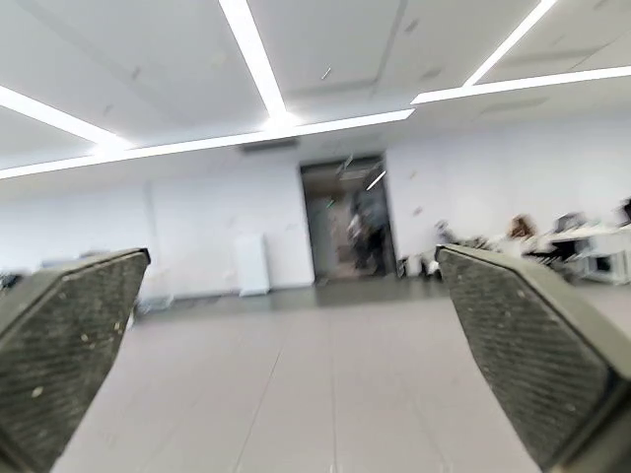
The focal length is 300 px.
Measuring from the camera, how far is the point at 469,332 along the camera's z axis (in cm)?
7.9

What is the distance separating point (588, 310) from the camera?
0.052 meters

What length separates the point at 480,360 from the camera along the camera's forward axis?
75 millimetres

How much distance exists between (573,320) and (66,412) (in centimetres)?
9.6

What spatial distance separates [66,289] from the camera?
0.198ft

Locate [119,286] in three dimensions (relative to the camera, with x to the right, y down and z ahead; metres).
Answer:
(-0.052, 0.010, 0.081)

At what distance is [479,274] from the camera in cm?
7.4

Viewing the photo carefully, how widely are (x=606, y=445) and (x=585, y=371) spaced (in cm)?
1.1

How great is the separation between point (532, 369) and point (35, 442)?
0.092m

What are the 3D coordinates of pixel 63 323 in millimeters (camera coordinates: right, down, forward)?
(-49, 15, 59)

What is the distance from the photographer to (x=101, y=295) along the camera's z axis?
0.072 m

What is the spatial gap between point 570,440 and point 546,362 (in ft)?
0.041

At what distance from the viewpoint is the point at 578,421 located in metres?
0.048

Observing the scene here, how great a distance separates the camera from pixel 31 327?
0.051m

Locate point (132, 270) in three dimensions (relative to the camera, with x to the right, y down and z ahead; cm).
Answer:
(-5.2, 0.7, 8.6)

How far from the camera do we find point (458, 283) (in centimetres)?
8.3

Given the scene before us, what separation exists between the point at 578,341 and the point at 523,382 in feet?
0.055
